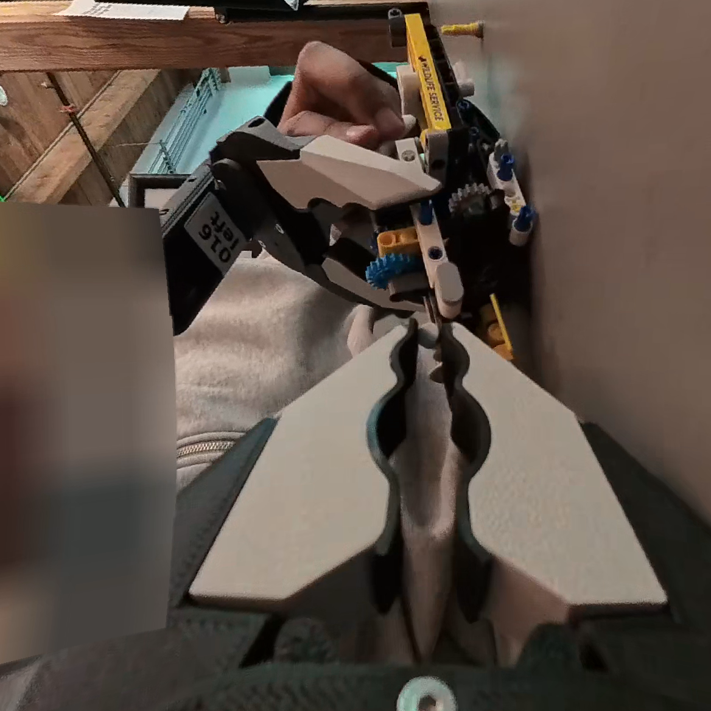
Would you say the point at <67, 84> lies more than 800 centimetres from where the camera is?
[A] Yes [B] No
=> B
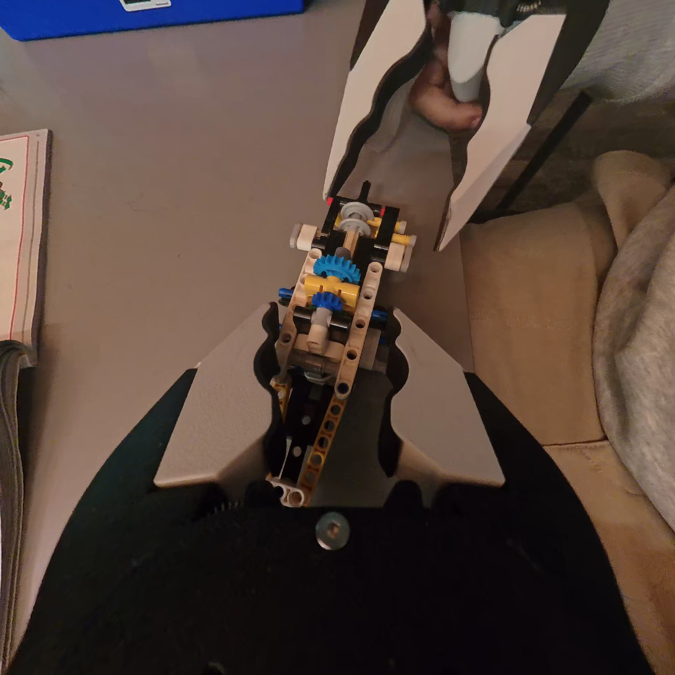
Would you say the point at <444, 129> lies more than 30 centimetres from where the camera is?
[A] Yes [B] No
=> B
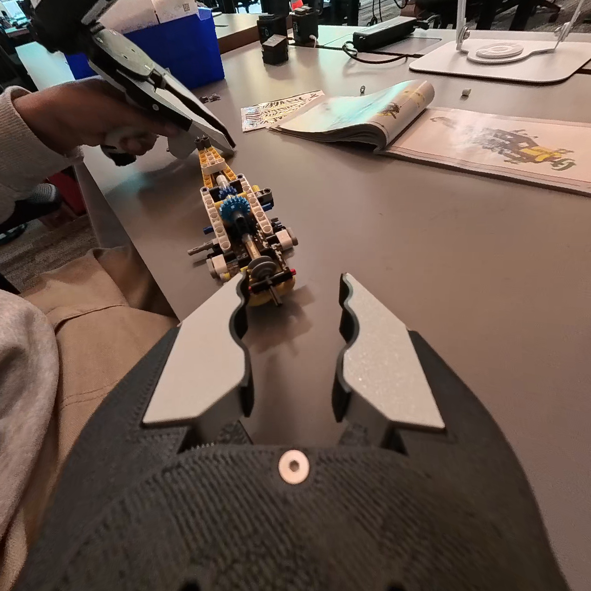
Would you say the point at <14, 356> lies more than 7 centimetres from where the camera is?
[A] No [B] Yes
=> B
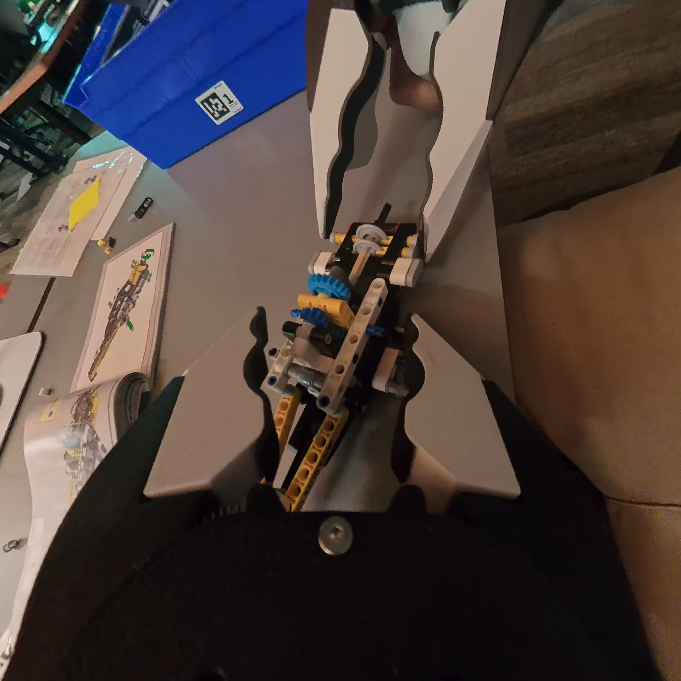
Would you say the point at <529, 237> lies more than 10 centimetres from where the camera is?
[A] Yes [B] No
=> A
